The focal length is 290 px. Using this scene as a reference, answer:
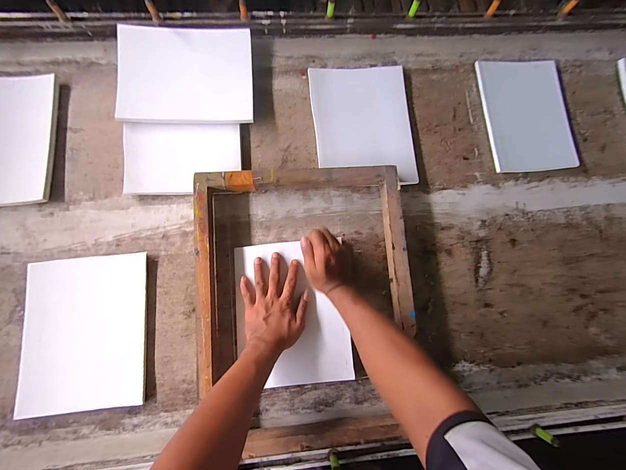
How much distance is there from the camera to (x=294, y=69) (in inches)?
25.23

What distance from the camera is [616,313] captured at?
593mm

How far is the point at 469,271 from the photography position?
59.7 cm

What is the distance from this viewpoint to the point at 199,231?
1.742 ft

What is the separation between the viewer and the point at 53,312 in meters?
0.516

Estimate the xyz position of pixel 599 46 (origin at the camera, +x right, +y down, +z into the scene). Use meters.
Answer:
(0.681, -0.449, 0.685)

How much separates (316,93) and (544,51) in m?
0.556

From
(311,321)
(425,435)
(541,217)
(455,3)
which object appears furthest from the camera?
(455,3)

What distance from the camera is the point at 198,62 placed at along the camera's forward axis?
1.964ft

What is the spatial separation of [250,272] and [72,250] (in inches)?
13.45

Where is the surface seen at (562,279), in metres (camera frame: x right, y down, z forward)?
(0.525, 0.094, 0.604)

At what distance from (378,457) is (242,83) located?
76.4 cm

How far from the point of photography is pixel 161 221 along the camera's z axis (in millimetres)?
579

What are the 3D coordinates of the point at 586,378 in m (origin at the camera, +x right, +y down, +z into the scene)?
(0.545, 0.285, 0.573)

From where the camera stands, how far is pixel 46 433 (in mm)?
499

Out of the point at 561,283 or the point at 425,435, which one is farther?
the point at 561,283

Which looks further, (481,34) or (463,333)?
(481,34)

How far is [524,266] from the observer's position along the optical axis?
610 mm

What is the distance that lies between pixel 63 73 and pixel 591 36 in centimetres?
120.0

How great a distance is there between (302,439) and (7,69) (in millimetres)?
921

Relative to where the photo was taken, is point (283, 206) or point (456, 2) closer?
point (283, 206)

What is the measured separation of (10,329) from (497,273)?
3.089ft

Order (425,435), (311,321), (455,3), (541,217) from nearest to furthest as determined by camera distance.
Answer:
(425,435) < (311,321) < (541,217) < (455,3)
